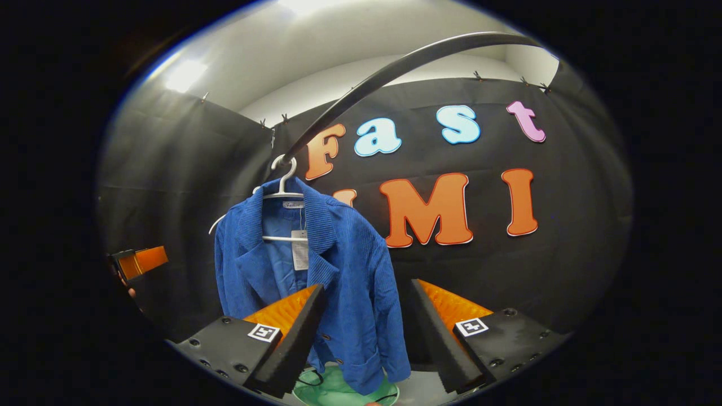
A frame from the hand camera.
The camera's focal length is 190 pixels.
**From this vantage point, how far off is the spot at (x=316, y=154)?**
91.1 centimeters

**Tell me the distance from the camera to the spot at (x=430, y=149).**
67.1 centimeters

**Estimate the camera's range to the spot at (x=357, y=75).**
131.7 centimeters

